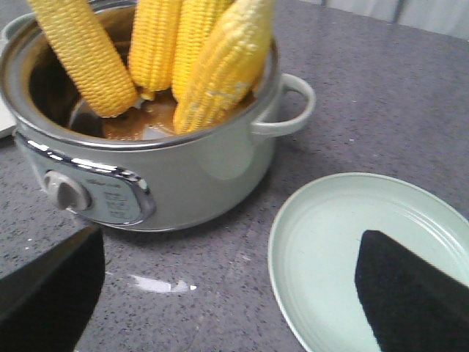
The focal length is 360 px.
Before approaching the corn at <77, 37>, the arm must first move 13.6 cm to the left and 6.0 cm up.
Measured along the approach axis, the fingertips are short of the corn at <77, 37> by 24.0 cm.
Measured left/right from the fingertips, the green plate at <319, 225> sits 8.5 cm to the right.
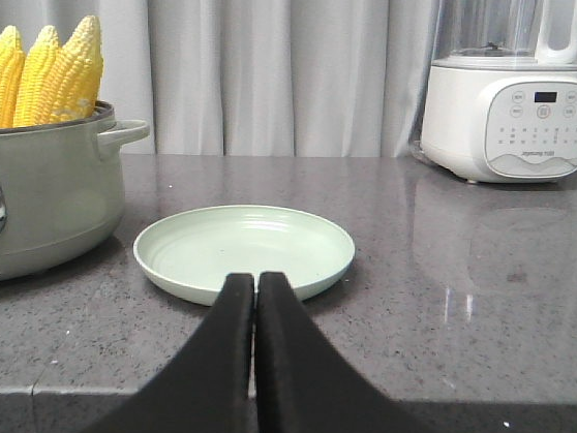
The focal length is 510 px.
Measured along the approach axis, the fingertips are short of the pale plate at <187, 252> by 32.9 cm.
Measured left/right from the fingertips, the pale plate at <187, 252> sits 6.3 cm to the left.
